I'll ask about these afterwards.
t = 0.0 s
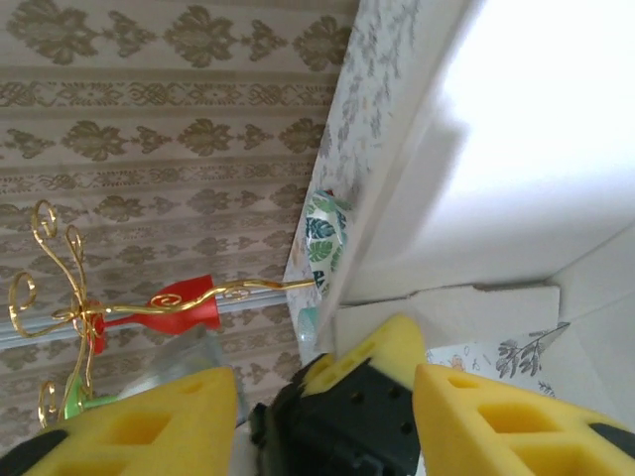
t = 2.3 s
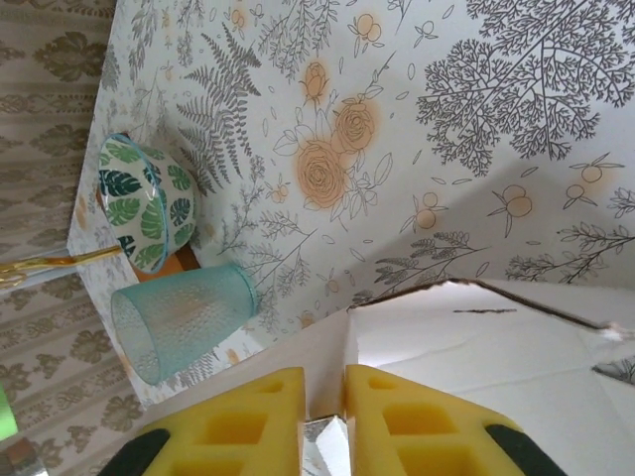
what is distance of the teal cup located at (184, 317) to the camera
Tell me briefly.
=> 28 centimeters or so.
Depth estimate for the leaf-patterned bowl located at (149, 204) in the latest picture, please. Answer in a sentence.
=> That's 39 centimeters.
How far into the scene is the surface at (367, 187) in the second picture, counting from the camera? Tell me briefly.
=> Estimated at 23 centimeters.
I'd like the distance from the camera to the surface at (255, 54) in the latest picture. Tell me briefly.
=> Estimated at 26 centimeters.
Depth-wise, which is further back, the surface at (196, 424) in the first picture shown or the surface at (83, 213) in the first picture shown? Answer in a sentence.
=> The surface at (83, 213) in the first picture shown sits farther back.
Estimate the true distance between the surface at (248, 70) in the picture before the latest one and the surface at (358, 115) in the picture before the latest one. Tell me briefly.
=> Roughly 14 centimeters.
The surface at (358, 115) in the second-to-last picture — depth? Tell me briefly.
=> Somewhere near 43 centimeters.
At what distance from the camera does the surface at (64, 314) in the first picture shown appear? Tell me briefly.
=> Somewhere near 42 centimeters.
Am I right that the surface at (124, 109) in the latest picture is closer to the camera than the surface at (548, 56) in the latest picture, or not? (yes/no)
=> no
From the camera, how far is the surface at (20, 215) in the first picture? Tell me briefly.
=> 55 centimeters from the camera.
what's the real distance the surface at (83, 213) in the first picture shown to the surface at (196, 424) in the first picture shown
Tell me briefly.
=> Close to 62 centimeters.
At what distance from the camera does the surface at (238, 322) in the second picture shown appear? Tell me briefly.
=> About 32 centimeters.
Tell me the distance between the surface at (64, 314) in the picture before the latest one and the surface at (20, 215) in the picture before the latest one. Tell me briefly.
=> 24 centimeters
